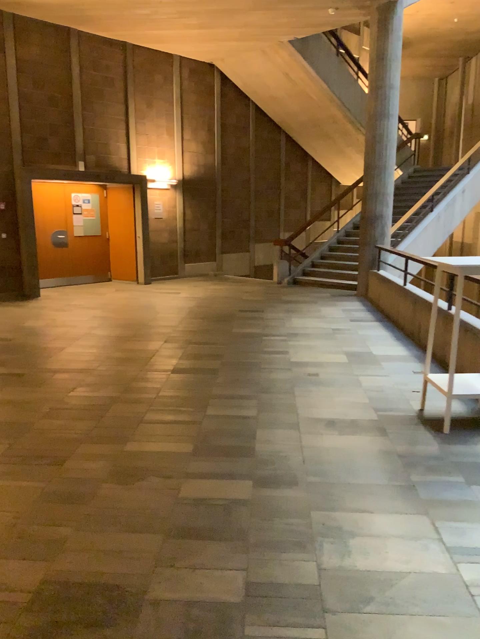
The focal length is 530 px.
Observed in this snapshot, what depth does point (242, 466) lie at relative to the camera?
10.5ft

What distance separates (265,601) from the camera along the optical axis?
2.10 m

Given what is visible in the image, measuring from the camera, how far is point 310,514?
106 inches

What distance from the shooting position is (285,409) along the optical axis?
4.11 metres

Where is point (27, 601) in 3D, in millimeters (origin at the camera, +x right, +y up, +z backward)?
(-829, -1135, -2088)

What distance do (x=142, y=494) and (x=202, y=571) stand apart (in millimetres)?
725

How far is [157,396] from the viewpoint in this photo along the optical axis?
437 centimetres

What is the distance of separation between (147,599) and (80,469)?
1215mm

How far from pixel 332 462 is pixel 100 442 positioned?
59.9 inches

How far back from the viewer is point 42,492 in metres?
2.91

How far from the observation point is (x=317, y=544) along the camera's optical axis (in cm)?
245

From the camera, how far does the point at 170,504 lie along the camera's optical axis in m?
2.78

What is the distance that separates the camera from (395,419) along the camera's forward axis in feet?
12.8

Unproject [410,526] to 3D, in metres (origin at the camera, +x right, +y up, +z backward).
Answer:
(0.83, -1.04, -2.59)

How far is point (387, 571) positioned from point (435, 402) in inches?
83.8

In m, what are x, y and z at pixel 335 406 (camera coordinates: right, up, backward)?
(0.75, -0.74, -4.16)

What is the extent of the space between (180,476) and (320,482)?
80 centimetres
